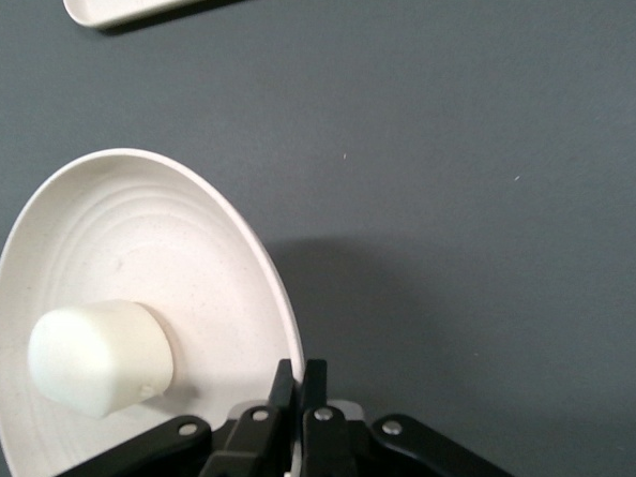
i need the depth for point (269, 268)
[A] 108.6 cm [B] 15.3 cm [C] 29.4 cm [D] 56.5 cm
[B]
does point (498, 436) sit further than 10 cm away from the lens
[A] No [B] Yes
[B]
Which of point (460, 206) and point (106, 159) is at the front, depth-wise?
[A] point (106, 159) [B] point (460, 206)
[A]
